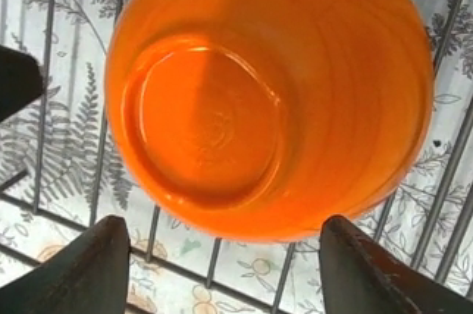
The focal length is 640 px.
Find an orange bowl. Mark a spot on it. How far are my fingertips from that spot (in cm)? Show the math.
Where the fingertips would meet: pixel (222, 227), depth ≈ 14.9 cm
Orange bowl: pixel (269, 75), depth ≈ 17.6 cm
Forward = object depth − fingertip depth = 17.6 − 14.9 = 2.7 cm
Right of the fingertips ≈ 1.3 cm
Down from the fingertips ≈ -3.9 cm
Total distance = √(forward² + right² + down²) = √(2.7² + 1.3² + (-3.9)²) = 4.9 cm
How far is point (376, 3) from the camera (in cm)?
19.4
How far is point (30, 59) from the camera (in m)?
0.17
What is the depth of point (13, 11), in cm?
29.7
